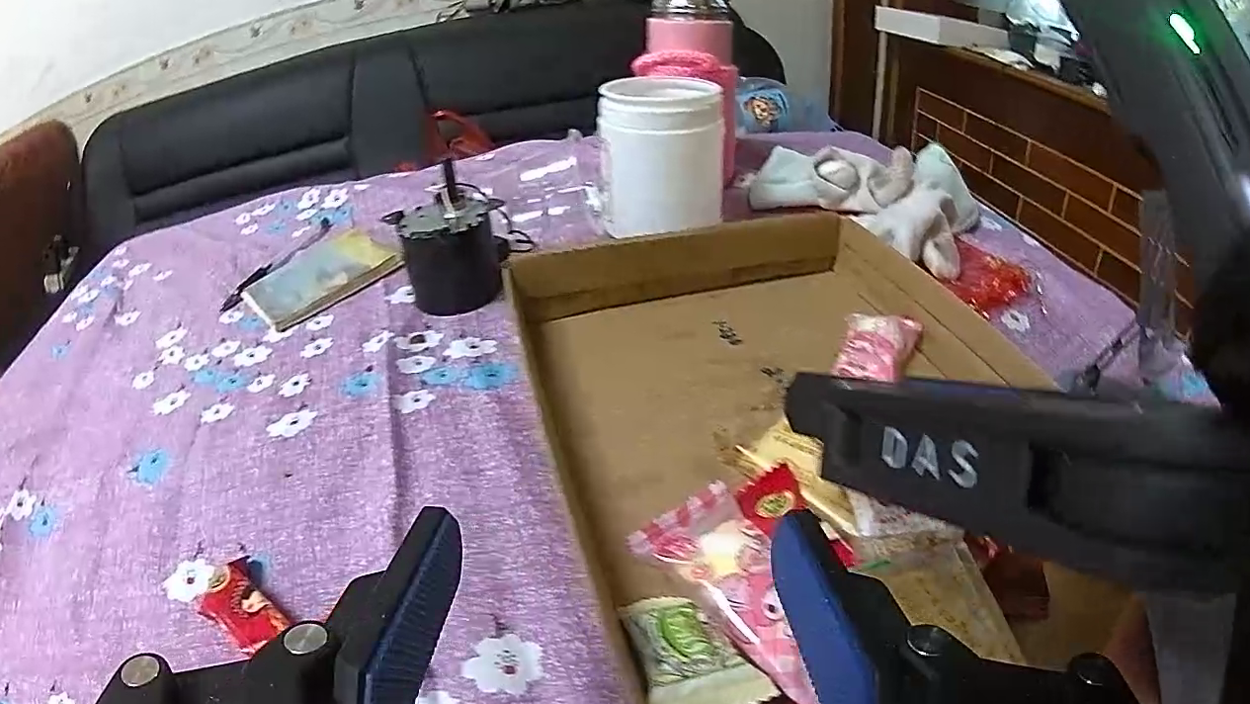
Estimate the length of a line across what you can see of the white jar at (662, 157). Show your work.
Real size ≈ 8.0 cm
Opposite edges: (602, 157), (722, 157)
Apparent size = 722 - 602 = 120 px
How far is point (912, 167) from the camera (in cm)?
39.6
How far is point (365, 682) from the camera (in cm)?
6.5
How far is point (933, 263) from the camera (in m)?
0.358
